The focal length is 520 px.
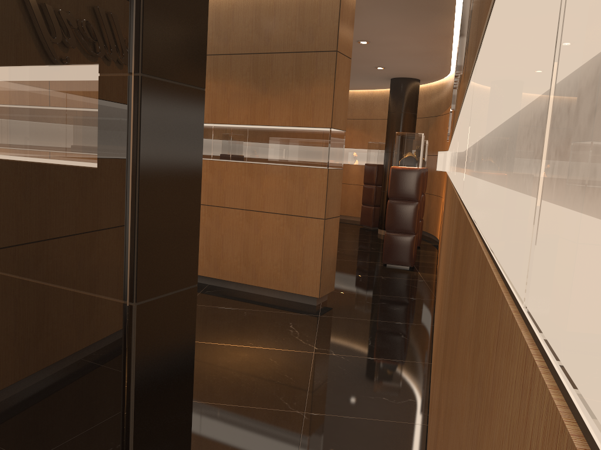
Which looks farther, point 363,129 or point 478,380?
point 363,129

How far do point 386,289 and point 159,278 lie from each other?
15.0ft

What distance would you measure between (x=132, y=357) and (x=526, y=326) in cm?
197

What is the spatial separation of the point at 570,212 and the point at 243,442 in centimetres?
285

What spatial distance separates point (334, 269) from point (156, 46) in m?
4.00

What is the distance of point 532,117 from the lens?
400 mm

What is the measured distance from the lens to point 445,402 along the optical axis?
1.22 m

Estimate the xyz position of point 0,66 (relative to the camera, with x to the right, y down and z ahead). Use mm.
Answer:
(-782, -413, 1355)

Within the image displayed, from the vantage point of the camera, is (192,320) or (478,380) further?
(192,320)

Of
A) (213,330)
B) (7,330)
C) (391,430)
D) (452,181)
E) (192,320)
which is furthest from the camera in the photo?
(213,330)

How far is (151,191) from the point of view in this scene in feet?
6.71

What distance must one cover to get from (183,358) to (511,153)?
211 cm

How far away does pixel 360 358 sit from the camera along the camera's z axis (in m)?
4.10

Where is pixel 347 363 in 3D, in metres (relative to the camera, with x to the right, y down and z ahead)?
(0.36, 1.06, 3.99)

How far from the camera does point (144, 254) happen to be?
205 cm

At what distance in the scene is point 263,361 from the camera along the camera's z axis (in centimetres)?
392

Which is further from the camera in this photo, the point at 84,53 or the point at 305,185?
the point at 305,185

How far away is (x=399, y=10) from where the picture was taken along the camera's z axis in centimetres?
604

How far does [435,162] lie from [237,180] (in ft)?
21.2

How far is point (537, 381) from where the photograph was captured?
0.27m

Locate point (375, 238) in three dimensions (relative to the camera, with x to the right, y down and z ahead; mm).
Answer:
(1521, 280, 10583)

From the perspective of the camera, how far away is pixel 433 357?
3.41 meters

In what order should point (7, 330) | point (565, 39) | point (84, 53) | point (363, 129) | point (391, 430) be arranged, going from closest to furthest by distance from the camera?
point (565, 39)
point (7, 330)
point (84, 53)
point (391, 430)
point (363, 129)
